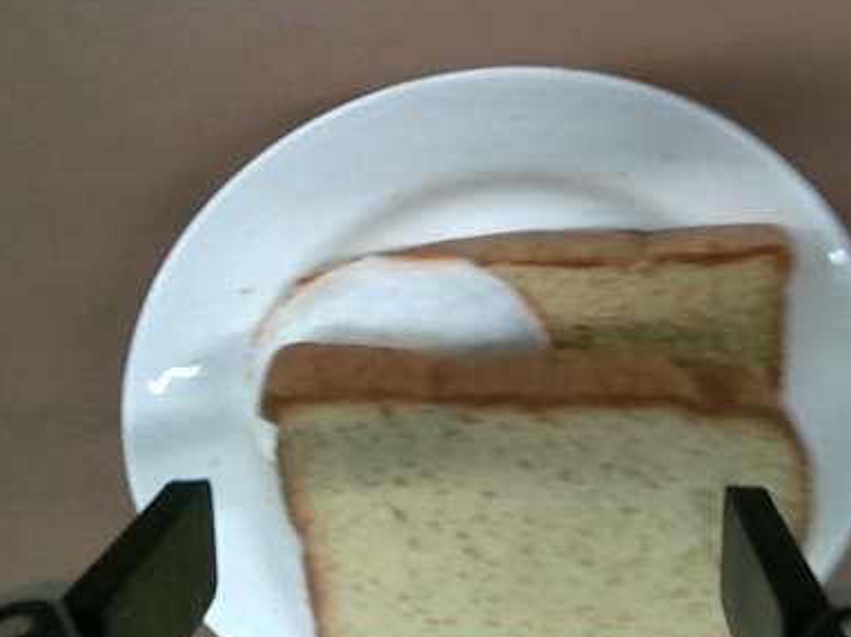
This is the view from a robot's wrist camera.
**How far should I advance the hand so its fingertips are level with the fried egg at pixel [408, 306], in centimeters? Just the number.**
8.2

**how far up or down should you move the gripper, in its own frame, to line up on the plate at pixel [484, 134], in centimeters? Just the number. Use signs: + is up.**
6.7

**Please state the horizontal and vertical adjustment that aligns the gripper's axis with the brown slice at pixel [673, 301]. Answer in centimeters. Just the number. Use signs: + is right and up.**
5.1, 2.0

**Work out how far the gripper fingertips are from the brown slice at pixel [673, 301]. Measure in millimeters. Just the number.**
96

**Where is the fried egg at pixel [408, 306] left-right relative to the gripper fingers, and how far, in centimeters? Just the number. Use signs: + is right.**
-2.3

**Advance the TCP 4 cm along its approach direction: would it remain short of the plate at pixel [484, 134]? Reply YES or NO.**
YES

